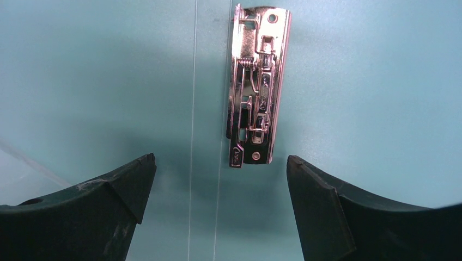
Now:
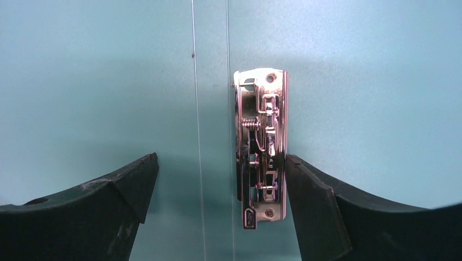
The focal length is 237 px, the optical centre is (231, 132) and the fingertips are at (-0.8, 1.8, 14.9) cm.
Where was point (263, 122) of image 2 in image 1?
[259, 63]
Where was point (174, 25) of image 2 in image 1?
out of view
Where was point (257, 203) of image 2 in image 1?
[245, 144]
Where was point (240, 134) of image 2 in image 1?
[235, 71]
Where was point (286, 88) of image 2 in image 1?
[287, 31]
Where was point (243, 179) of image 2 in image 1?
[233, 115]
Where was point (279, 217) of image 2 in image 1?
[265, 160]
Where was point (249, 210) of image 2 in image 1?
[236, 149]
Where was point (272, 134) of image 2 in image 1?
[268, 75]
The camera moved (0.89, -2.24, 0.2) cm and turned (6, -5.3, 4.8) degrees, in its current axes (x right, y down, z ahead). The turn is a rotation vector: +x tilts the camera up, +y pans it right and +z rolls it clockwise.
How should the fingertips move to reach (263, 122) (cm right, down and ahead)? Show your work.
Match in image 1: (259, 63)
Lens distortion: small
Without the rotation = (259, 63) rotated by (-6, 5.3, -4.8) degrees = (276, 85)
Disparity in y = 85 - 122 = -37 px
Pixels from centre = 85 - 132 = -47 px
Depth = (focal length × move down - pixels from centre × move ahead) / disparity = (237 × (-2.24) - (-47) × 0.2) / (-37) = (-530.88 - (-9.4)) / (-37) = -521.48 / (-37) = 14.1 cm
Right of the camera = (x - centre x) × depth / focal length = (263 - 231) × 14.1 / 237 = 1.9 cm
Down from the camera = (y - centre y) × depth / focal length = (122 - 132) × 14.1 / 237 = -0.6 cm
From the fingertips = (right, down, depth) - fingertips = (1.9, -0.6, 14.1) - (-0.8, 1.8, 14.9) = (2.7, -2.4, -0.8) cm
Between the fingers? no
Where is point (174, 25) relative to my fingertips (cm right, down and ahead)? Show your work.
Match in image 1: out of view, so can't triangulate
Estimated depth ≈ 14.0 cm
Right of the camera = (x - centre x) × depth / focal length = (174 - 231) × 14.0 / 237 = -3.4 cm
Down from the camera = (y - centre y) × depth / focal length = (25 - 132) × 14.0 / 237 = -6.3 cm
From the fingertips = (right, down, depth) - fingertips = (-3.4, -6.3, 14.0) - (-0.8, 1.8, 14.9) = (-2.6, -8.1, -0.9) cm
Between the fingers? no
